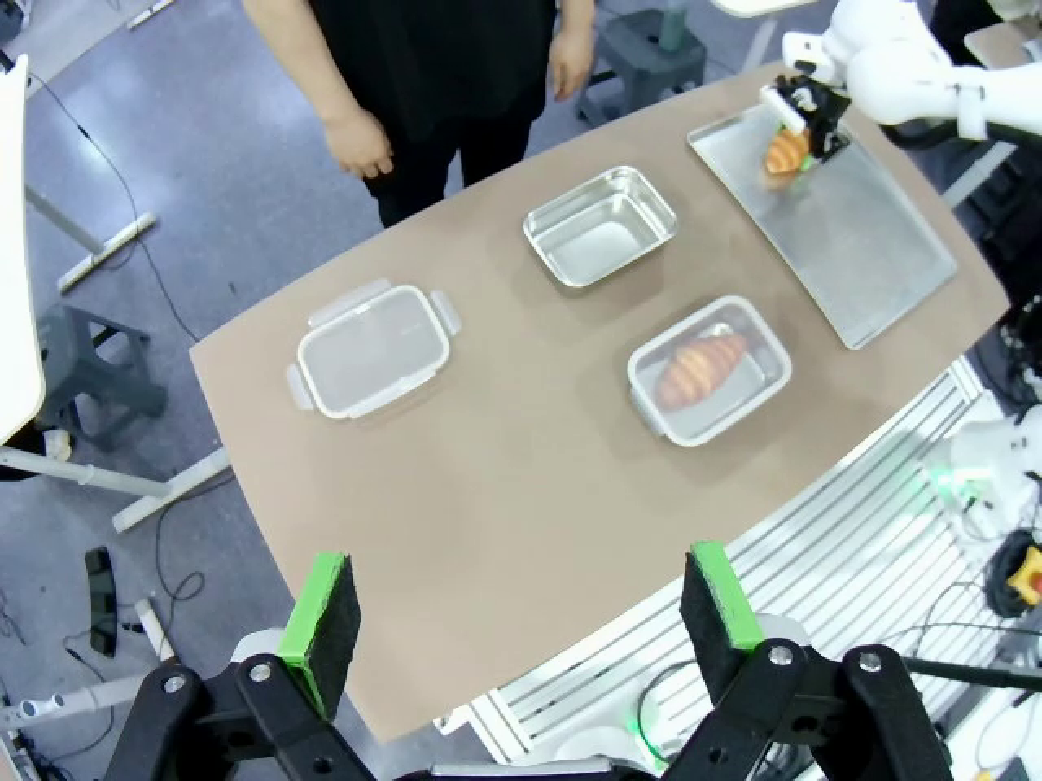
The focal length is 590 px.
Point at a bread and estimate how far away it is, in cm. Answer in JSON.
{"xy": [700, 366], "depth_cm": 70.0}
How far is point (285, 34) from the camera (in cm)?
60.1
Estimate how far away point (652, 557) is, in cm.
68.4
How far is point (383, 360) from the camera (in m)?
0.744
